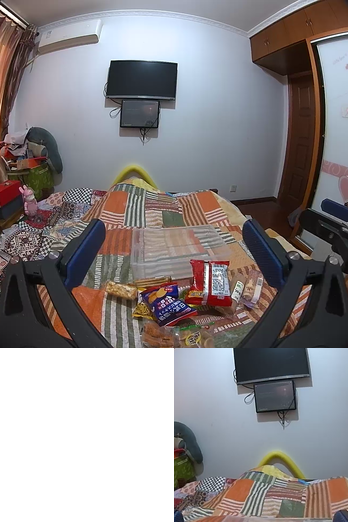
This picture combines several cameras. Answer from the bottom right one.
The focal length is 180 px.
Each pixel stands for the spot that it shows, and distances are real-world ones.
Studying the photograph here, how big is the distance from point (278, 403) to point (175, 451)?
1182 millimetres

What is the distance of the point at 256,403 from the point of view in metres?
1.76

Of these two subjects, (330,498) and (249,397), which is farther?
(249,397)

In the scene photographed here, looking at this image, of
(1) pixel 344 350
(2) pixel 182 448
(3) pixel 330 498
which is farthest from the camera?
(2) pixel 182 448

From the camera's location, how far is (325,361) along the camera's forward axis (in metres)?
1.63

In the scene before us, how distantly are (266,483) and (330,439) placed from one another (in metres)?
1.01

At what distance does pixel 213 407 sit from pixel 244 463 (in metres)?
0.71

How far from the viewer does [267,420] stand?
1832 mm

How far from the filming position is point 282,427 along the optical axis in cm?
180.7

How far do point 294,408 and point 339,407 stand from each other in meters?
0.46

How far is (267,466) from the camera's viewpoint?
1.17m

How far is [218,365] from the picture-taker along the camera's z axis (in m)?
1.88

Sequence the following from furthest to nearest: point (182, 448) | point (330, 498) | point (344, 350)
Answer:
point (182, 448) > point (344, 350) > point (330, 498)

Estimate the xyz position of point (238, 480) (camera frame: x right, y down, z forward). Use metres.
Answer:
(-0.137, 0.269, 1.036)

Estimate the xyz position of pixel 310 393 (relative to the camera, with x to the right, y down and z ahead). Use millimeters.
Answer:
(487, -424, 1706)

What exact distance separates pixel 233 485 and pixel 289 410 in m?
1.04

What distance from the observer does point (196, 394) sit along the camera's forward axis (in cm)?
197.4

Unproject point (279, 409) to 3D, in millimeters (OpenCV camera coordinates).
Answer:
(180, -245, 1717)

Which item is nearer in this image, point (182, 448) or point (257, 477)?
point (257, 477)

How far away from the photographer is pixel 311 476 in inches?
70.97

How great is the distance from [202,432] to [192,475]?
534 mm

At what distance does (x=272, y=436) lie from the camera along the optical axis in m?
1.84

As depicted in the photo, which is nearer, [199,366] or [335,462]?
[335,462]
